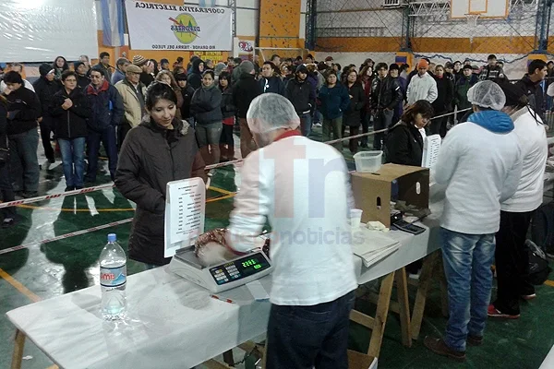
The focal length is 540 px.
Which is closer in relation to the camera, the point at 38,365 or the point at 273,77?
the point at 38,365

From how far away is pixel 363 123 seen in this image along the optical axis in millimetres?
10109

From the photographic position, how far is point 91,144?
6547 millimetres

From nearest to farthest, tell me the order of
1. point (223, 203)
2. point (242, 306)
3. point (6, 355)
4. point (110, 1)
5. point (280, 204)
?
point (280, 204) < point (242, 306) < point (6, 355) < point (223, 203) < point (110, 1)

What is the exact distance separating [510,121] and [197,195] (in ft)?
5.68

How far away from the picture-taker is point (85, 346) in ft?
5.93

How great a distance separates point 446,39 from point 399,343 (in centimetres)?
1512

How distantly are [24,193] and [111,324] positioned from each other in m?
4.86

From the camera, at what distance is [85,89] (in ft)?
20.6

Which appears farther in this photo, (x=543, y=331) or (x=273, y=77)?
(x=273, y=77)

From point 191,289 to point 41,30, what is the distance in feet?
37.7

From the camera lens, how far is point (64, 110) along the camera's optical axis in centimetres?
599

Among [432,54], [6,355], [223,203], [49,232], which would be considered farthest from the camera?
[432,54]

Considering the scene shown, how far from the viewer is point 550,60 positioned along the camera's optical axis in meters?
14.1

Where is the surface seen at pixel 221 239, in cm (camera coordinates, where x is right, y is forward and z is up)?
(-25, 238, -24)

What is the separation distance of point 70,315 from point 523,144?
108 inches

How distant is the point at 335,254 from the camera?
6.17 ft

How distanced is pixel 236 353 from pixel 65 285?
1.67 m

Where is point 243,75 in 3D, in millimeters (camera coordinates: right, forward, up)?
(-469, 7445, 1522)

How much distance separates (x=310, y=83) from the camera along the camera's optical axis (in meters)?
8.95

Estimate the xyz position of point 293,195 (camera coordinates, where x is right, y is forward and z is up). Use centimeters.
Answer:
(5, 177, -4)

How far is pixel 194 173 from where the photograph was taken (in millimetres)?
2863

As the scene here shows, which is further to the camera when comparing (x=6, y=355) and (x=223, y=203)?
(x=223, y=203)
